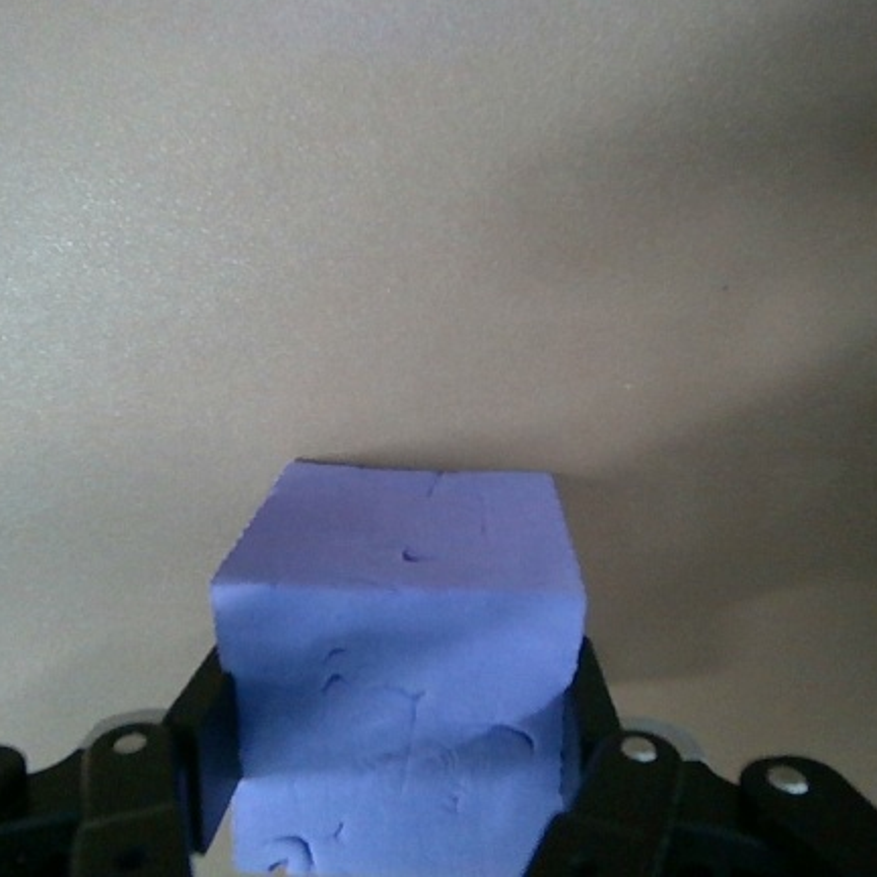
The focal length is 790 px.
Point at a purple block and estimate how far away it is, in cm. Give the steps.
Position in the image: (400, 608)
Edge pixels: (225, 664), (569, 680)
Apparent span = sqrt((569 - 225)^2 + (680 - 664)^2) = 344 px
Real span ≈ 6.0 cm
Depth = focal length * real span / apparent span = 790 * 6.0 / 344 = 13.8 cm
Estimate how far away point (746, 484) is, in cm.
17.8
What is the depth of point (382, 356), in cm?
17.7
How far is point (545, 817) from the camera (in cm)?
14.1
